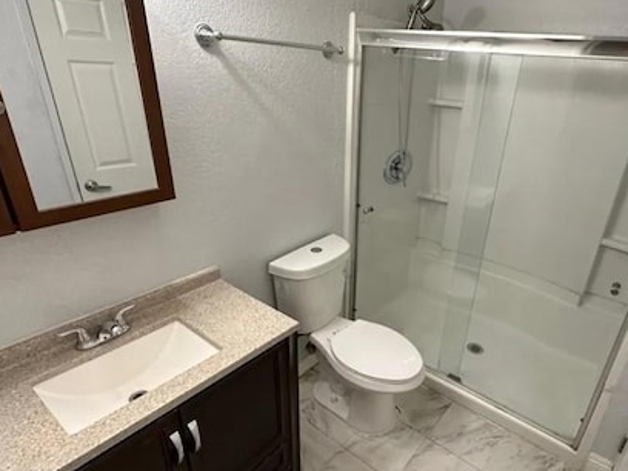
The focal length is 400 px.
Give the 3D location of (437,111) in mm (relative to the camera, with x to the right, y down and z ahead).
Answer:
(778, -758, 2350)

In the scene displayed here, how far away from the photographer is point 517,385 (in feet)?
6.24

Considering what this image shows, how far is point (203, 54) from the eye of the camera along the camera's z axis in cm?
139

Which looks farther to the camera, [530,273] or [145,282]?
[530,273]

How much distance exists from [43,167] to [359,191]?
4.31 feet

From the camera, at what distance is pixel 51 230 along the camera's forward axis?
1220 mm

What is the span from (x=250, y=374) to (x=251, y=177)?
2.47ft

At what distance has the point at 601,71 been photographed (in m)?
1.77

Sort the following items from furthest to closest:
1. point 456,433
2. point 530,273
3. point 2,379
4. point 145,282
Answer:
1. point 530,273
2. point 456,433
3. point 145,282
4. point 2,379

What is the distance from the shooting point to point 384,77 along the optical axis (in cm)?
197

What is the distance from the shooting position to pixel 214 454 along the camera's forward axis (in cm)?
125

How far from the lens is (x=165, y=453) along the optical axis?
3.68ft

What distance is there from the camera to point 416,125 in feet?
7.60

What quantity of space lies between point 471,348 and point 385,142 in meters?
1.28

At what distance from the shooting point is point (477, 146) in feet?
7.35

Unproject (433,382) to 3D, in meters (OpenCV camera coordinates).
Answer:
(0.66, 0.80, 2.04)

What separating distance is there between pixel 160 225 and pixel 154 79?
1.48ft

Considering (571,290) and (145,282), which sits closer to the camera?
(145,282)

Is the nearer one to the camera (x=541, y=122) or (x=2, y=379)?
(x=2, y=379)

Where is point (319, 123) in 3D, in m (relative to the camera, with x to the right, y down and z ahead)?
(0.05, -0.49, 1.79)

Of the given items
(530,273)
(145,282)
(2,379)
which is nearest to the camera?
(2,379)

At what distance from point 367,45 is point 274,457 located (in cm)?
175

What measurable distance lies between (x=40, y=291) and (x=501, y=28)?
7.60 feet
